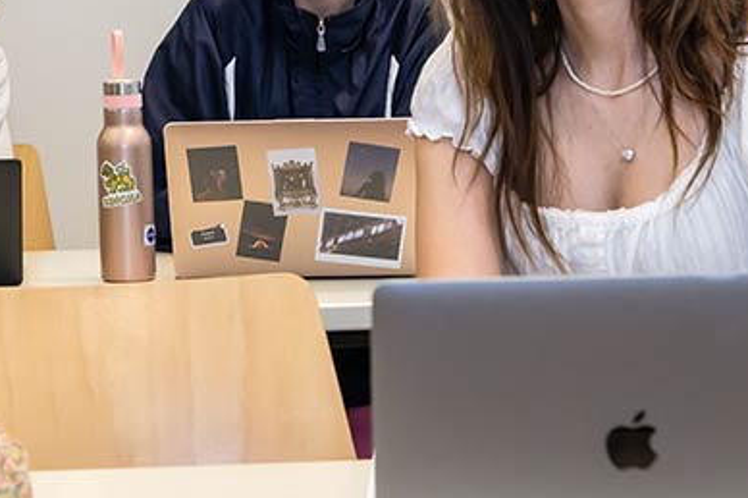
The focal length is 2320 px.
Input: Looking at this picture, how long is the macbook laptop @ <292, 197>?
Output: About 0.28 meters
Input: Looking at this picture, how long is the metal water bottle?
Output: About 0.29 meters
Input: What's the grasp width for the metal water bottle?
Output: About 0.06 meters
Input: Work out which of the blonde woman wearing glasses @ <301, 10> and the macbook laptop @ <292, 197> is closer to the camera.
Output: The macbook laptop
